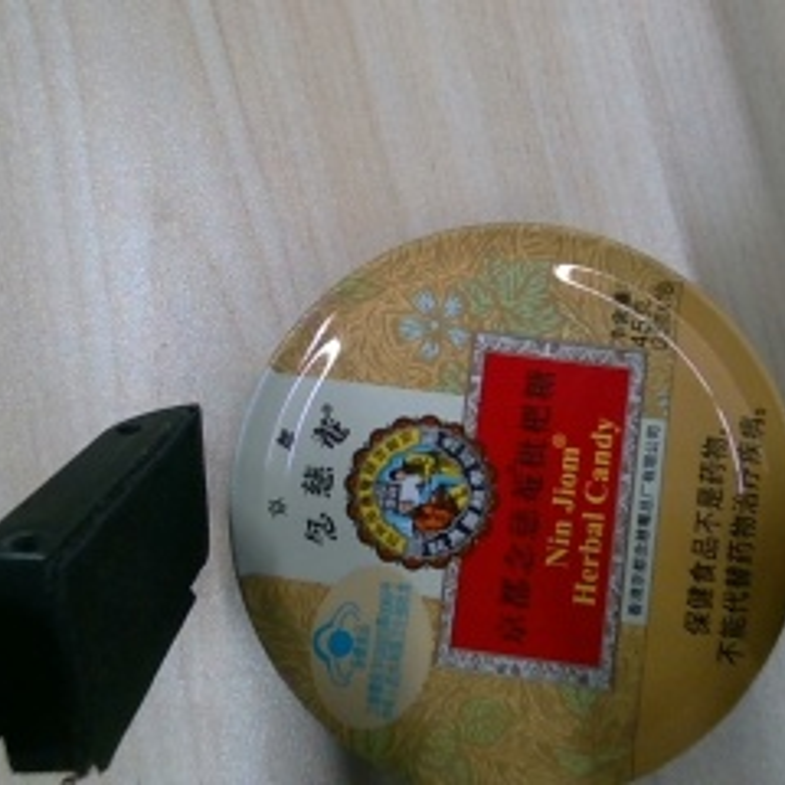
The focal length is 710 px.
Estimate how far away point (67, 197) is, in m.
0.115
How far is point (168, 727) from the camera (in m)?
0.109
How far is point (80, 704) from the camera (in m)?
0.064
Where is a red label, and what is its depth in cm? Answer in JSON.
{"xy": [534, 610], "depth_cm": 8.7}
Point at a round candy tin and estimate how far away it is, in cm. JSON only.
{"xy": [515, 502], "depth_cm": 8.9}
